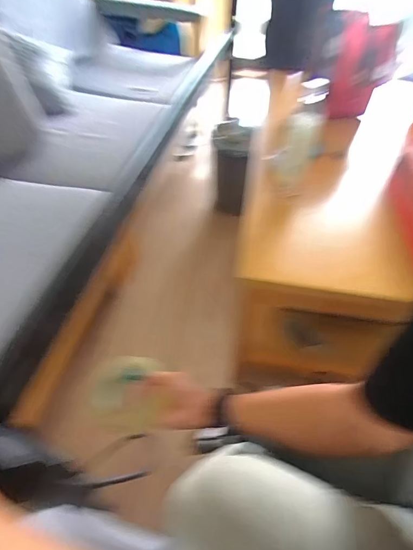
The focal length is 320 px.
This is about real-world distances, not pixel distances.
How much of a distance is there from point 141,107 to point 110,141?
203mm

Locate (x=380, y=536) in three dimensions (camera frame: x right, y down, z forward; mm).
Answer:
(166, 251, 272)

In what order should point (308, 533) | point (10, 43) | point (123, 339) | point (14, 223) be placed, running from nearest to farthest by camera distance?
point (308, 533) → point (14, 223) → point (123, 339) → point (10, 43)

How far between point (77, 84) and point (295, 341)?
1259mm

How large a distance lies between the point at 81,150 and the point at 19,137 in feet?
0.523

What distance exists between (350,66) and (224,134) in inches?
17.27

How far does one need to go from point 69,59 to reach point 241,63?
3.859ft

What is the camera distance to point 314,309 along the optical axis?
1.894 ft

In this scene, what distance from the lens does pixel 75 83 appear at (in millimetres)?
1342

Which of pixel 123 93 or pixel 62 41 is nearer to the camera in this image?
pixel 123 93

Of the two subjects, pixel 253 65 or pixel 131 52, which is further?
pixel 253 65

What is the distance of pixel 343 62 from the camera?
35.61 inches

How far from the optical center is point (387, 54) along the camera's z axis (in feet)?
3.003

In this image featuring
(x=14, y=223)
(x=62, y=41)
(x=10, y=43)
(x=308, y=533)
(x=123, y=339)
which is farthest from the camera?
(x=62, y=41)

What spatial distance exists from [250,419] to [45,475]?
1.287 feet

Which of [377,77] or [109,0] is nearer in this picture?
[377,77]

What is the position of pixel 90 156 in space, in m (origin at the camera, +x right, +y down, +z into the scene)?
(-0.351, -0.355, 1.053)

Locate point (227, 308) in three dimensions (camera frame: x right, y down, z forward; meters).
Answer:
(0.067, 0.108, 0.993)

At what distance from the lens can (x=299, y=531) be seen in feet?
0.842

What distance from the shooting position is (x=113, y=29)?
5.068 feet

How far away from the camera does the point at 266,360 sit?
2.603 ft

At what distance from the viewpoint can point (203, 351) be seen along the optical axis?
928 millimetres

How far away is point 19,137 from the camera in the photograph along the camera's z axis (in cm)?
98.6
